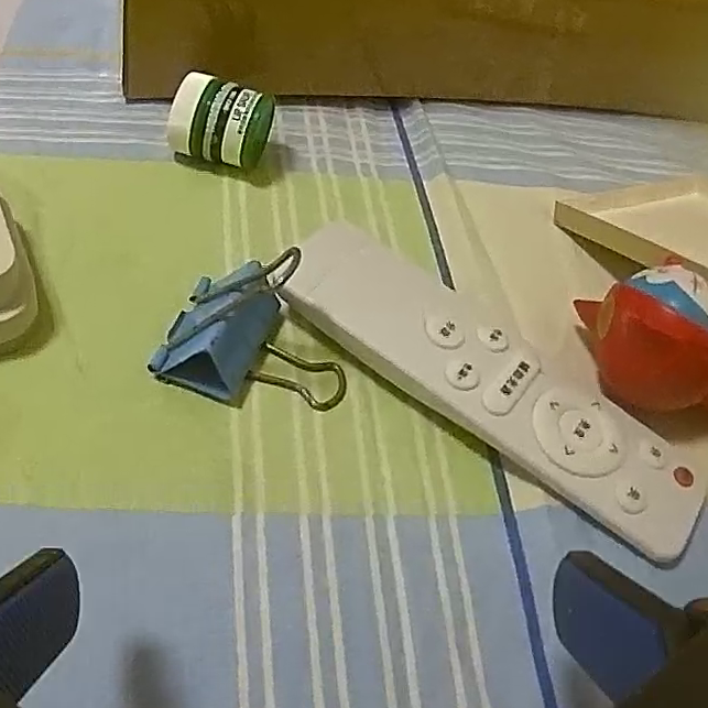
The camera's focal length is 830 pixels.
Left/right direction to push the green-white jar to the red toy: right.
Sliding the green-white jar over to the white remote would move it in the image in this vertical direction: down.
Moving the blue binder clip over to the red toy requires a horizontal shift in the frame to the right.
